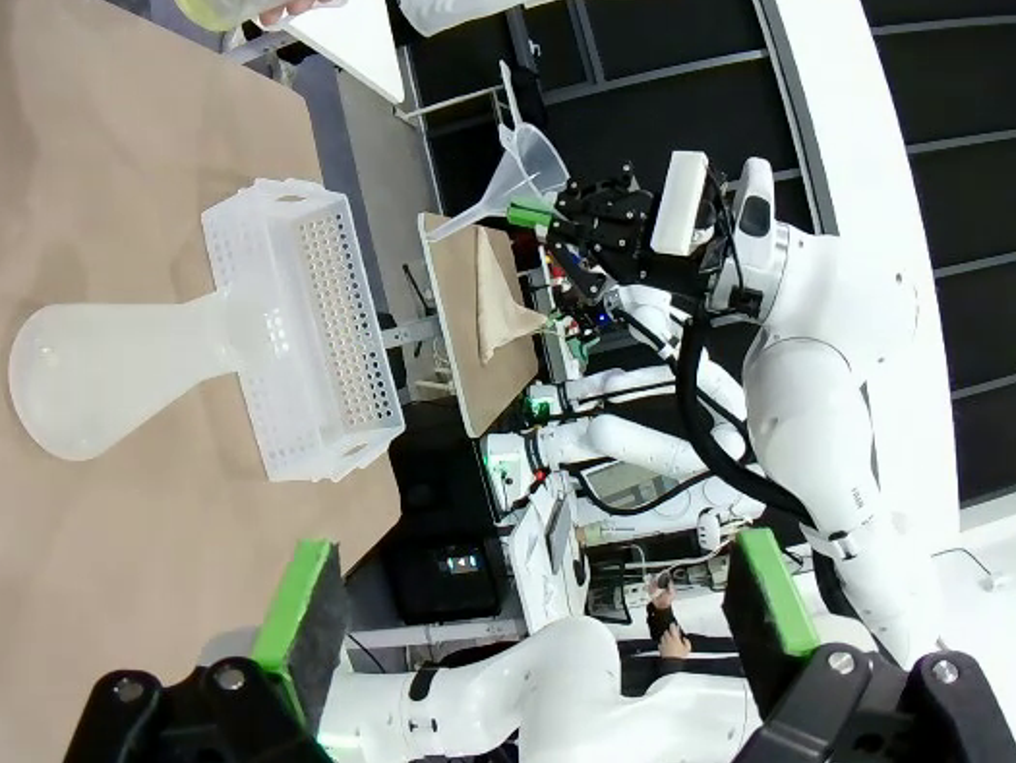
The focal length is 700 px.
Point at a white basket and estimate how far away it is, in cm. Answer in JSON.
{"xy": [264, 239], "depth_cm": 64.4}
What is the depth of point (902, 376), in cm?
407.4
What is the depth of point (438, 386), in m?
3.314
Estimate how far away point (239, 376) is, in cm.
62.0
